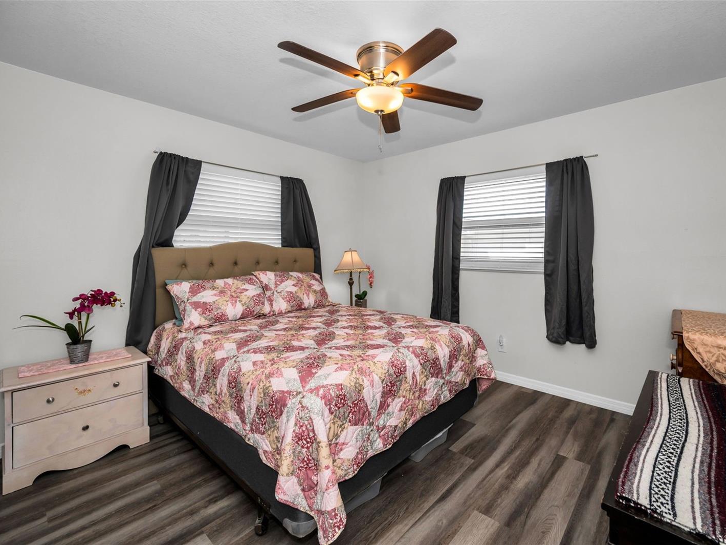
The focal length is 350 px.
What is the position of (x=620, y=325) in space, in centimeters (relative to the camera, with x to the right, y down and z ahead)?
(215, 43, 277)

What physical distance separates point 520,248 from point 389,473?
2.35m

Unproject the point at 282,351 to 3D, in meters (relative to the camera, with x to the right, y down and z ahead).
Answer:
(-0.44, 0.44, 1.95)

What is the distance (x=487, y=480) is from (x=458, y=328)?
951mm

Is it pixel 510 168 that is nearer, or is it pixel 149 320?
pixel 149 320

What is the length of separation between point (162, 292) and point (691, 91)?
170 inches

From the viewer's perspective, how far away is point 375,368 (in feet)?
5.73

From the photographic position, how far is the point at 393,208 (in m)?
4.39

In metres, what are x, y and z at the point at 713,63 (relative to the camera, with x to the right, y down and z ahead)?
(2.26, -1.35, 2.11)

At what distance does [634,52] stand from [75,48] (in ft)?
11.1

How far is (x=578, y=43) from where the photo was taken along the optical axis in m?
1.96

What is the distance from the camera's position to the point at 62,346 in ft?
8.53

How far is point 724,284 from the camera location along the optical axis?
231 centimetres

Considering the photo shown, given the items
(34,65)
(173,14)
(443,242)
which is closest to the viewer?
(173,14)

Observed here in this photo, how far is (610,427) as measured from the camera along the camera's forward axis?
99.2 inches

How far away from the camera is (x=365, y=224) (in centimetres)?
473

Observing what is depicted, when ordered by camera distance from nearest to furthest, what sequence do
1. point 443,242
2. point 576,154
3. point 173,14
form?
point 173,14
point 576,154
point 443,242

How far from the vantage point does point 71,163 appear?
2.60m

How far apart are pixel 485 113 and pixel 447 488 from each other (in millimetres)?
2883

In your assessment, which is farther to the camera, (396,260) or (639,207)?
(396,260)

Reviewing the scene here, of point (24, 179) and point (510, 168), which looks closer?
point (24, 179)

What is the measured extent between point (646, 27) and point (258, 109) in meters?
2.72

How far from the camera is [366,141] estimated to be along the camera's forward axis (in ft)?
12.4
